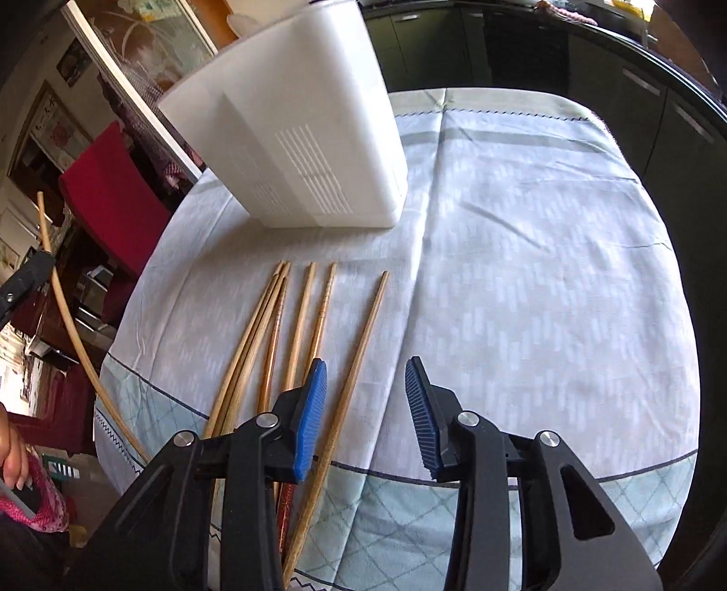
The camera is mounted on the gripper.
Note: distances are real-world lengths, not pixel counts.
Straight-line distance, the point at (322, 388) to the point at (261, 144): 0.144m.
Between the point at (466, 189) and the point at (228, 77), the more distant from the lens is the point at (466, 189).
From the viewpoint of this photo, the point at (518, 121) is 0.221m away.
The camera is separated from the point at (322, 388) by 0.110m.
